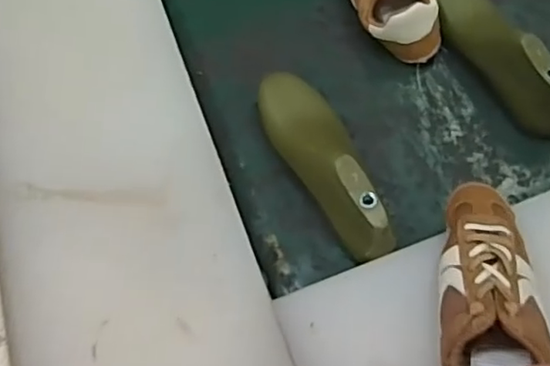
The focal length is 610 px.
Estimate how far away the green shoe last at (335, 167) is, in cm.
64.0
